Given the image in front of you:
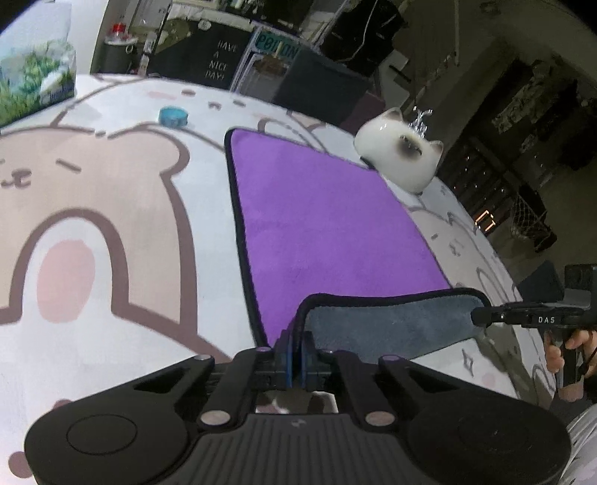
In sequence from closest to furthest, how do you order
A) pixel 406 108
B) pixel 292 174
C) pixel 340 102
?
pixel 292 174 < pixel 340 102 < pixel 406 108

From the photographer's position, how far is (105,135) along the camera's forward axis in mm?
217

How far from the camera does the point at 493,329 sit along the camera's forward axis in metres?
0.361

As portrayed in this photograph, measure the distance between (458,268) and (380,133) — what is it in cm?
28.2

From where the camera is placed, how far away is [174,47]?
1.245 metres

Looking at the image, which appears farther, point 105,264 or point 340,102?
point 340,102

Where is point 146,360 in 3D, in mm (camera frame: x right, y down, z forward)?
(-84, 49, 134)

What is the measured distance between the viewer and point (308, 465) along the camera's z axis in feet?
0.149

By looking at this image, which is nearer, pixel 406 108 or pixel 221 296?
pixel 221 296

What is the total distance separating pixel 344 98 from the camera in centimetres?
106.4

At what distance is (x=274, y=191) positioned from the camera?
27.8cm

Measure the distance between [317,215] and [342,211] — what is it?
4.5 centimetres

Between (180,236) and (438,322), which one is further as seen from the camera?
(438,322)

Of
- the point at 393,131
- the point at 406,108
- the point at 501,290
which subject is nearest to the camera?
the point at 393,131

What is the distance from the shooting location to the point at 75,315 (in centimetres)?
12.4

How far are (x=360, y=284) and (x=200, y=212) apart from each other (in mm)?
155

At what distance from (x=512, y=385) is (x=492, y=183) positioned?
9.176 ft

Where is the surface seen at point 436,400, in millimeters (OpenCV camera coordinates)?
(37, 34, 62)

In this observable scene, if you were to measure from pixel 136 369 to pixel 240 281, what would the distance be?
97 mm

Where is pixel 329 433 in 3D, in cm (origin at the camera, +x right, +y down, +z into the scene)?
(0.7, 3.6, 5.5)

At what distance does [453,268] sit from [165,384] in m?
0.441

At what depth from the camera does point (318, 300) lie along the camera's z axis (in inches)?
7.13

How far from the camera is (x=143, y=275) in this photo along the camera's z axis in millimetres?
163
